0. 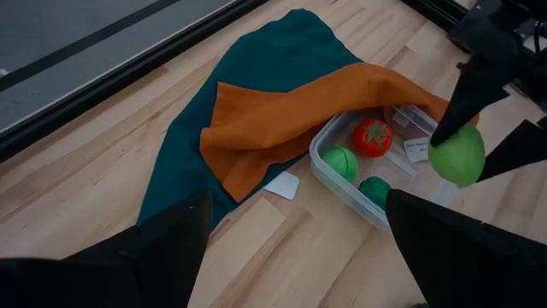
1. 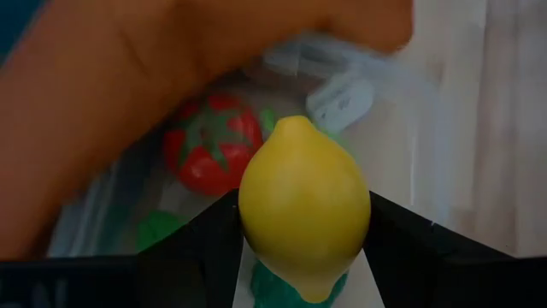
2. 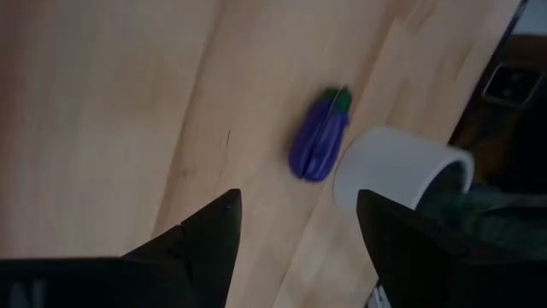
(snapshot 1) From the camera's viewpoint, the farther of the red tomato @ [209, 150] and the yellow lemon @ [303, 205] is the red tomato.
